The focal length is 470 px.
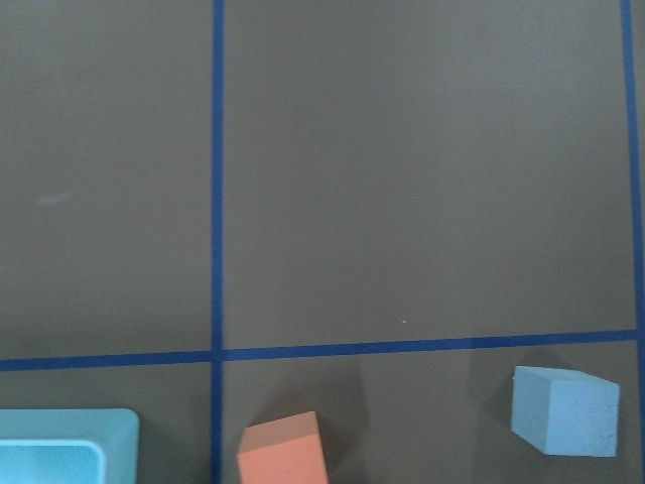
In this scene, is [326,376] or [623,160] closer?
[326,376]

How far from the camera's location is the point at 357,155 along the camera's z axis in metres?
0.413

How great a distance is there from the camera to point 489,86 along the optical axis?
1.398 feet

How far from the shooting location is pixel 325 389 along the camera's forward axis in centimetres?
40.3

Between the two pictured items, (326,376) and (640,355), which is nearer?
(326,376)

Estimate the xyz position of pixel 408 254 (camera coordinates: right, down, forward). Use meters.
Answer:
(0.076, 0.009, 0.414)

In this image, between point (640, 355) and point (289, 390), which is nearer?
point (289, 390)

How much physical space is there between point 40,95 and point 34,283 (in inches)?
6.21

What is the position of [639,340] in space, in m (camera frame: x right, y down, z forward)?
(0.293, 0.089, 0.431)

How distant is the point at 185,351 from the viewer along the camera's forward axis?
1.291 feet

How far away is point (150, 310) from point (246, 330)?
8.2cm

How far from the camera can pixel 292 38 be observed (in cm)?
41.1

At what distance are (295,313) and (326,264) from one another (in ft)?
0.161

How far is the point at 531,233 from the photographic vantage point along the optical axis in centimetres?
42.5

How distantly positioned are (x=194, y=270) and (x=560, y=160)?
13.56 inches

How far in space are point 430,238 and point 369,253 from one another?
0.057m

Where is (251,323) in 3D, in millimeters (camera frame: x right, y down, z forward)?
(-61, 68, 399)

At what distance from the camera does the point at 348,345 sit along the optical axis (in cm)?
40.6

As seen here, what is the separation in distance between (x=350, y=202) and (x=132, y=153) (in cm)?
19.0

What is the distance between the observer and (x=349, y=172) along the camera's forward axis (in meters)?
0.412

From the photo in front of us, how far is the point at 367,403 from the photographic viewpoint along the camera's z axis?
15.97 inches
